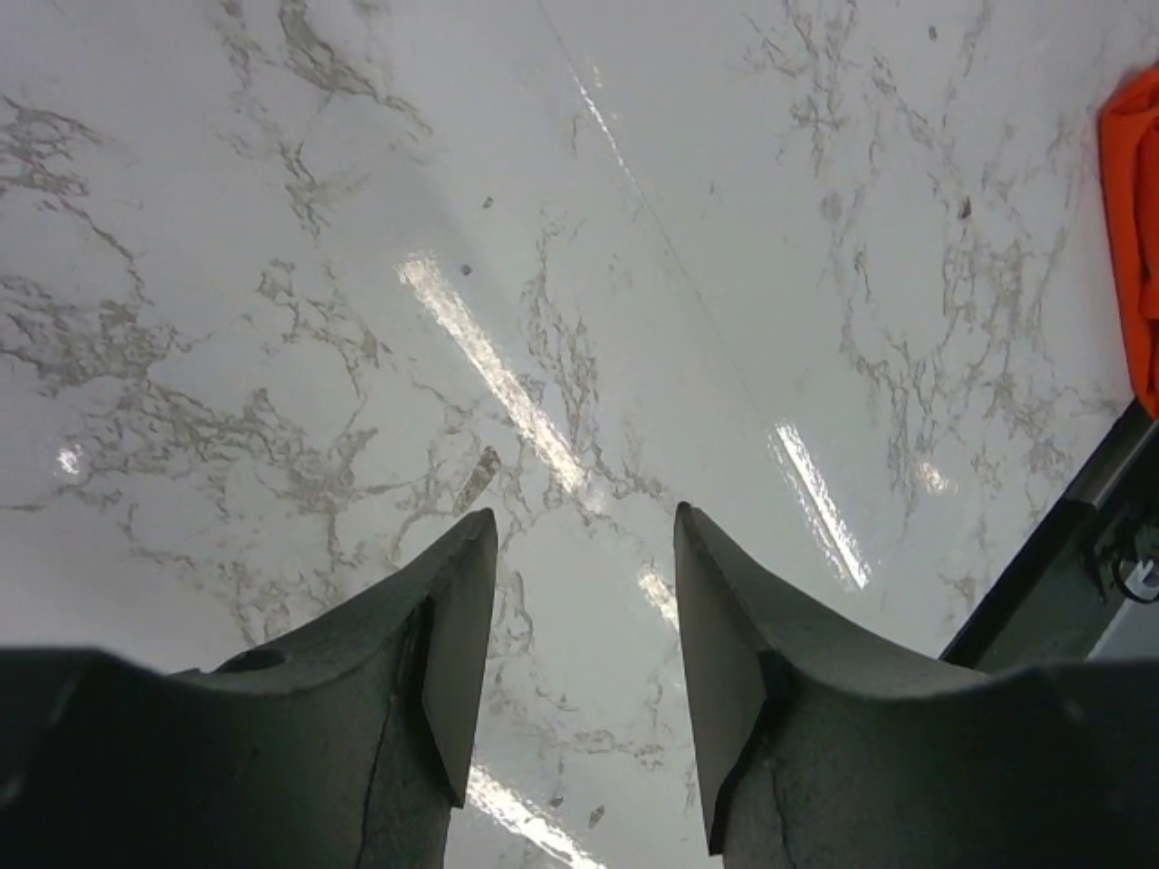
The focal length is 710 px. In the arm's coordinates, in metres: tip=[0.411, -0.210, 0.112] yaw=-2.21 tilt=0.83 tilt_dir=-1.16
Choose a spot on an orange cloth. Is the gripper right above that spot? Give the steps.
Orange cloth: at (1129, 122)
Spot straight below the gripper: (438, 446)
Offset right in the picture ≈ 0.398 m
Offset up in the picture ≈ 0.148 m
Picture right, in the arm's axes = (cos(yaw), sin(yaw)) = (cos(-2.21), sin(-2.21)) = (-0.597, -0.803)
Picture up, in the arm's axes = (-sin(yaw), cos(yaw)) = (0.803, -0.597)
Move = offset right × picture right + offset up × picture up = 0.398 × (-0.597, -0.803) + 0.148 × (0.803, -0.597) = (-0.119, -0.408) m
Goal = tip + move = (0.411, -0.210) + (-0.119, -0.408) = (0.292, -0.618) m
Length of the move = √((-0.119)² + (-0.408)²) = 0.425 m
Lined up (within 0.02 m)? 0.425 ≥ 0.02, so no
